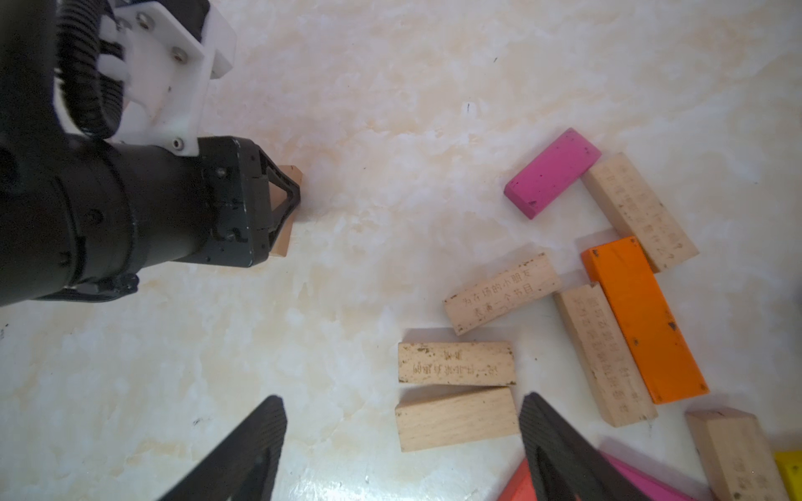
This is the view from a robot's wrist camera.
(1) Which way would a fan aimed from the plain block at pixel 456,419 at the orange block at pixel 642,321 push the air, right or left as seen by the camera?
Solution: right
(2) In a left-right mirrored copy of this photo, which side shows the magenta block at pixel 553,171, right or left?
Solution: left
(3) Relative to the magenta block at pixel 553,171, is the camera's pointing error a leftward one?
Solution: yes
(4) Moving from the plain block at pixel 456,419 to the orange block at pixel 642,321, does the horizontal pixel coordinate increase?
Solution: yes
